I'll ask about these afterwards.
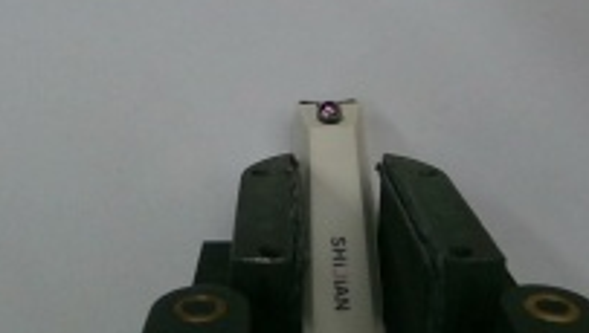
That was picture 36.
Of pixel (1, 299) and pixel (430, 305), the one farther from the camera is pixel (1, 299).
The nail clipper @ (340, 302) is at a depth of 0.08 metres.
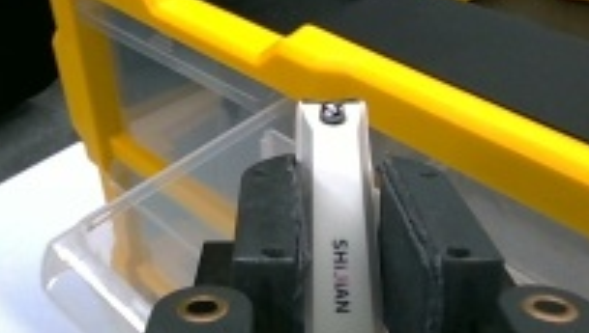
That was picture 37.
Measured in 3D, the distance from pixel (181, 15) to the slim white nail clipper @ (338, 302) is 0.16 metres.
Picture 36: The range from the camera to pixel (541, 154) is 0.12 metres.
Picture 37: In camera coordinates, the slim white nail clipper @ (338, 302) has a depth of 0.08 metres.
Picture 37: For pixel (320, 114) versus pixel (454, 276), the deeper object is pixel (320, 114).
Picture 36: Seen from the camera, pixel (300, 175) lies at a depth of 0.09 metres.
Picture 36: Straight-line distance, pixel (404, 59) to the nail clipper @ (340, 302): 0.06 metres.
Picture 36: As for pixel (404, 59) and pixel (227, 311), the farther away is pixel (404, 59).
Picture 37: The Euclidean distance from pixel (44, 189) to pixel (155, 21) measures 0.43 metres.
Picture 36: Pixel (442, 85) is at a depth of 0.13 metres.
